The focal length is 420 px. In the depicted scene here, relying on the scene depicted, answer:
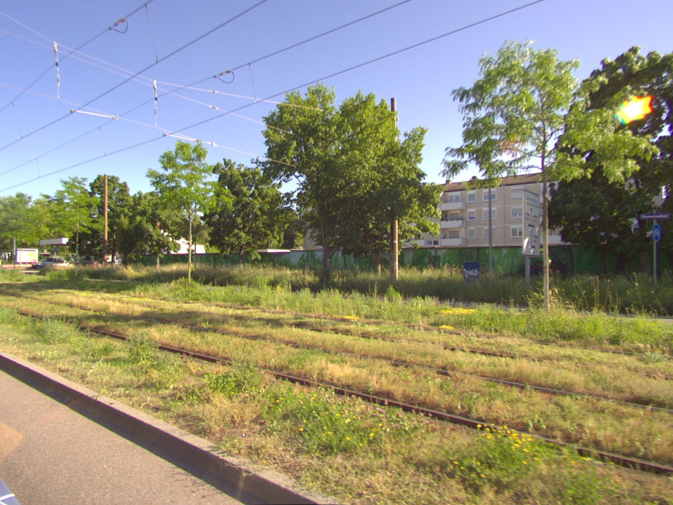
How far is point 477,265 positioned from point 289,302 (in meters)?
14.0

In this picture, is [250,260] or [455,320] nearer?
[455,320]

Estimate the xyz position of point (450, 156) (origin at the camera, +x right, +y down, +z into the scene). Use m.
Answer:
(2.72, -2.23, 10.31)

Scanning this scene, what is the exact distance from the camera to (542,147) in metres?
10.0

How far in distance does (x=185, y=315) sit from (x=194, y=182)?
7280mm

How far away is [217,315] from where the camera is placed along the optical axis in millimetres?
10436

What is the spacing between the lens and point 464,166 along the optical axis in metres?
11.0

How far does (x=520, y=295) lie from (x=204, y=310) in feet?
38.1

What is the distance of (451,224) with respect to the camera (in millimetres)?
68718

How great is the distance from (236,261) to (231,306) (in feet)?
101

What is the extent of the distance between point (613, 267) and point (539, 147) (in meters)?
17.6

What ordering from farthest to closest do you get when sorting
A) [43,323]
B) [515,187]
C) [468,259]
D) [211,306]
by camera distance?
[515,187] > [468,259] > [211,306] > [43,323]

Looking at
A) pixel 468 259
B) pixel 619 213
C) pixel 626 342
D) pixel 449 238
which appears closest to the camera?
pixel 626 342

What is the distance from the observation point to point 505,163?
10.4 meters

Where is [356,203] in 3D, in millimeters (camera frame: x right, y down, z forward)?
(1038, -2577, 22671)

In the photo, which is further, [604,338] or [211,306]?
[211,306]

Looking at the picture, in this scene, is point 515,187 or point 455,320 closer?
point 455,320

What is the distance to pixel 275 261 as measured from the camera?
39707 millimetres

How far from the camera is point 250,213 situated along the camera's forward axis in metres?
40.4

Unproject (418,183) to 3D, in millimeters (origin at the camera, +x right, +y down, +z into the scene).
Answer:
(4162, -3421, 21841)

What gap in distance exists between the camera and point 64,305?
13070mm

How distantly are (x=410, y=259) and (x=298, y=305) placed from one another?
2057 centimetres

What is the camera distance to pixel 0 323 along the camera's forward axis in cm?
837
